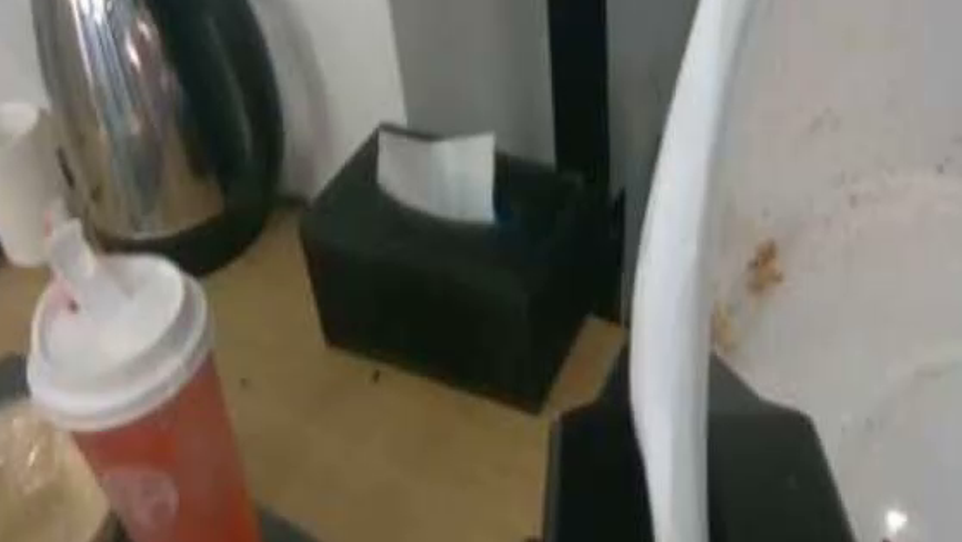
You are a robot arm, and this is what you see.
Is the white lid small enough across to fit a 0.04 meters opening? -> no
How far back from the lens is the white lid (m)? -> 0.420 meters
